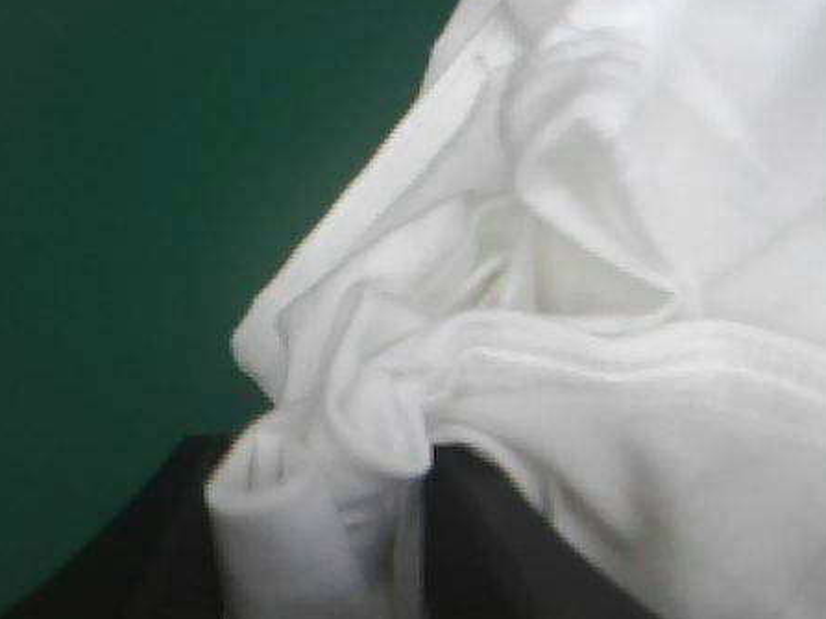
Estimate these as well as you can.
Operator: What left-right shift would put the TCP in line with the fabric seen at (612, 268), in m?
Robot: Estimate: 0.043 m to the right.
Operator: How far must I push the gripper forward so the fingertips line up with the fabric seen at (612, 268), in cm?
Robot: 2.7 cm in the pointing direction.
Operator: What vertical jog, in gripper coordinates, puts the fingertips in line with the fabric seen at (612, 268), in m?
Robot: Move 0.023 m up.
